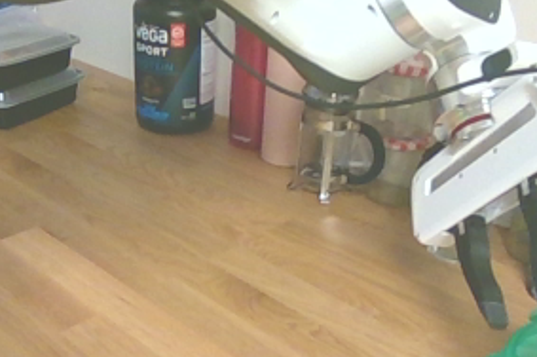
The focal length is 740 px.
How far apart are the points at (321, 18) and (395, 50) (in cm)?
7.0
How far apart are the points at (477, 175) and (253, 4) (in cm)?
23.6
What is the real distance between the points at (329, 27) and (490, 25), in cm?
13.5
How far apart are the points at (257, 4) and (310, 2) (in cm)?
9.2
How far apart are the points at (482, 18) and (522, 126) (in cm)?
10.1
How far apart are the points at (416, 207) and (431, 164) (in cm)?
4.4
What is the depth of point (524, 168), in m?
0.576
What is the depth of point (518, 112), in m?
0.592
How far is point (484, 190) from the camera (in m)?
0.615
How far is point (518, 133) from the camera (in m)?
0.585
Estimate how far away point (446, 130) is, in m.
0.658
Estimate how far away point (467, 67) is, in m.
0.625
